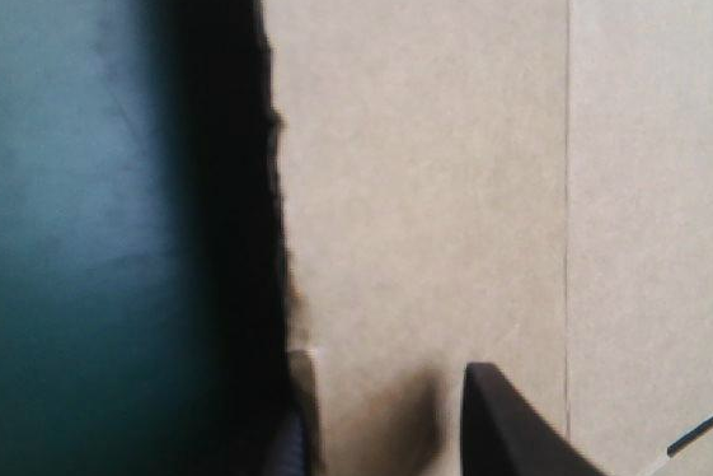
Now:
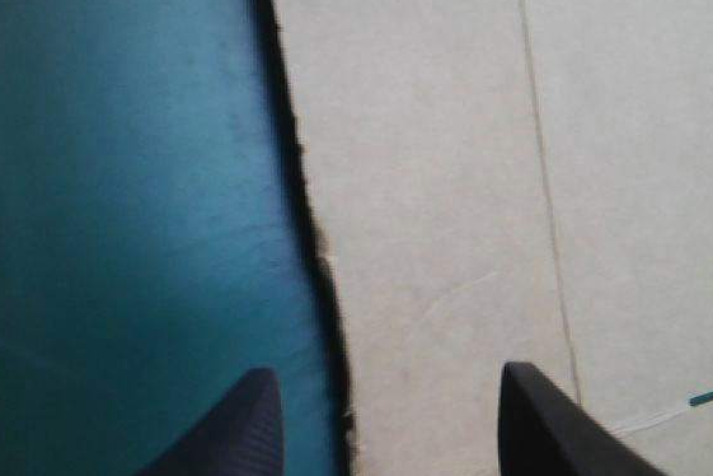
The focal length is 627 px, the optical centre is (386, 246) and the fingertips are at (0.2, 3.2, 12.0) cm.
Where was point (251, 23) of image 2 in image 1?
out of view
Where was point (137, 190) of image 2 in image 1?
out of view
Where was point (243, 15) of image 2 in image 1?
out of view
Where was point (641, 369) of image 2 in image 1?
[629, 420]
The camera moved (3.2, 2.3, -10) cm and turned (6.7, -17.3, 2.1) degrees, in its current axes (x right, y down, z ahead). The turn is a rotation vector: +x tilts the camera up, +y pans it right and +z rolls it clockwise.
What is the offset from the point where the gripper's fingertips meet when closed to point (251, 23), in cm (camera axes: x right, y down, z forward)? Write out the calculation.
Same point in image 1: out of view, so can't triangulate
Depth ≈ 20.6 cm
Right of the camera = (x − centre x) × depth / focal length = (251 − 386) × 20.6 / 627 = -4.4 cm
Down from the camera = (y − centre y) × depth / focal length = (23 − 246) × 20.6 / 627 = -7.3 cm
From the fingertips = (right, down, depth) − fingertips = (-4.4, -7.3, 20.6) − (0.2, 3.2, 12.0) = (-4.6, -10.5, 8.6) cm
Between the fingers? no
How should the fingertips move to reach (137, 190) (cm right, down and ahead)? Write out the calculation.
Same point in image 1: out of view, so can't triangulate
Depth ≈ 19.6 cm
Right of the camera = (x − centre x) × depth / focal length = (137 − 386) × 19.6 / 627 = -7.8 cm
Down from the camera = (y − centre y) × depth / focal length = (190 − 246) × 19.6 / 627 = -1.8 cm
From the fingertips = (right, down, depth) − fingertips = (-7.8, -1.8, 19.6) − (0.2, 3.2, 12.0) = (-8.0, -5.0, 7.6) cm
Between the fingers? no
